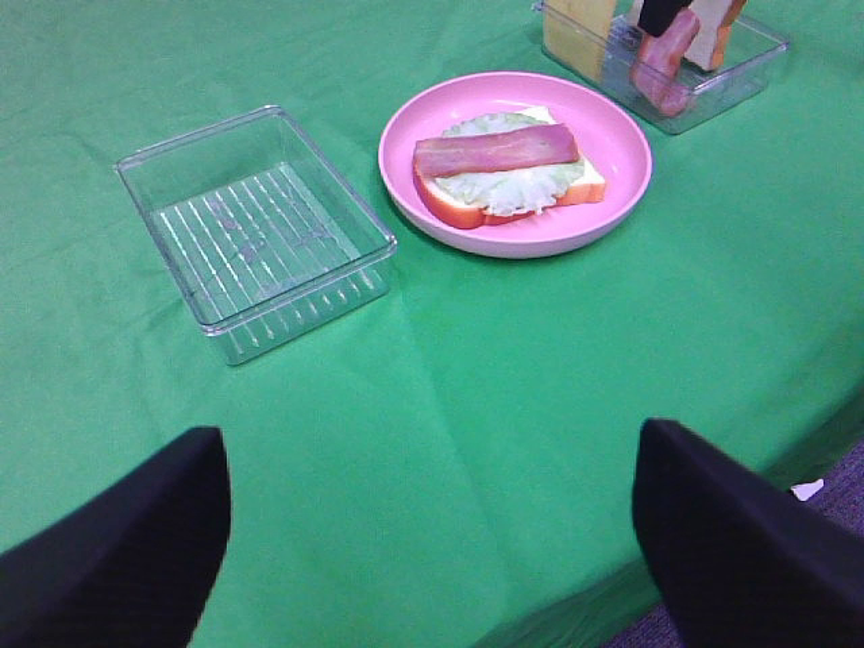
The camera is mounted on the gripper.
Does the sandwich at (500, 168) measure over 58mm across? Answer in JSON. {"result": true}
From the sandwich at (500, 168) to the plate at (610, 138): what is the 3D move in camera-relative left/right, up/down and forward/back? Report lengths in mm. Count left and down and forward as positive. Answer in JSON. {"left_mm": -95, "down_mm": -32, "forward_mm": 41}
